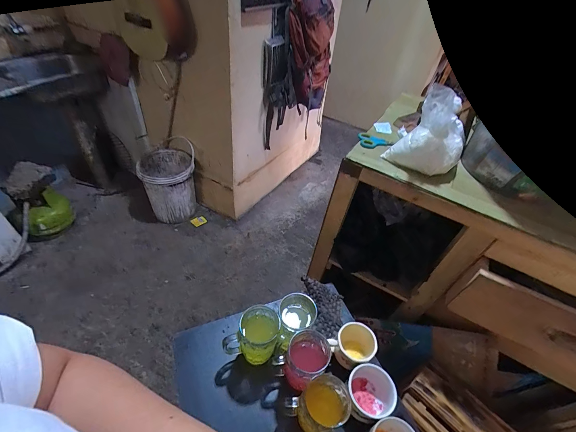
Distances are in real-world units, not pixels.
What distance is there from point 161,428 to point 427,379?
26.66 inches

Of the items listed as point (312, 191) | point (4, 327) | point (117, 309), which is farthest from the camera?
point (312, 191)

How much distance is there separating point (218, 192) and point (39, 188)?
32.00 inches

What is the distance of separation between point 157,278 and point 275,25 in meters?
1.416

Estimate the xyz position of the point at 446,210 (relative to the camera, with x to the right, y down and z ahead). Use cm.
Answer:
(31.8, -1.2, 56.7)

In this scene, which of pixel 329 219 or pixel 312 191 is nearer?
pixel 329 219

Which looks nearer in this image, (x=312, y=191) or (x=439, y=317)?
(x=439, y=317)

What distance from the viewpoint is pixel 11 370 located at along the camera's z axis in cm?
21.4

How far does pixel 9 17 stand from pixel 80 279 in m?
1.139

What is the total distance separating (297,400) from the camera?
18.10 inches

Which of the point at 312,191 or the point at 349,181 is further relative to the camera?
the point at 312,191

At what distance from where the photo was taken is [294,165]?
2.304 m

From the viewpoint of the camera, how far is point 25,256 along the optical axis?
1.336m

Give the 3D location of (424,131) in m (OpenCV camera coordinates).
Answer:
(0.280, -0.173, 0.582)

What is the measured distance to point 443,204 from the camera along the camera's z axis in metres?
0.565

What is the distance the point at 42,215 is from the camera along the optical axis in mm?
1342

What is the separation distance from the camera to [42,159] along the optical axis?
1595mm

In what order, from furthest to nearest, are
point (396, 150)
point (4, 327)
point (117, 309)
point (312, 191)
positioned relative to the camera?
point (312, 191) > point (117, 309) > point (396, 150) > point (4, 327)

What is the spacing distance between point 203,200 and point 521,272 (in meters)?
1.551

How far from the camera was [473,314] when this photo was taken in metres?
0.614

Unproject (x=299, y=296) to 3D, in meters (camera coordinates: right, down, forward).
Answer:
(0.023, 0.162, 0.568)

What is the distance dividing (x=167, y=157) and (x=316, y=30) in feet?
3.442

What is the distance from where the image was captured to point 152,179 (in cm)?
145.4
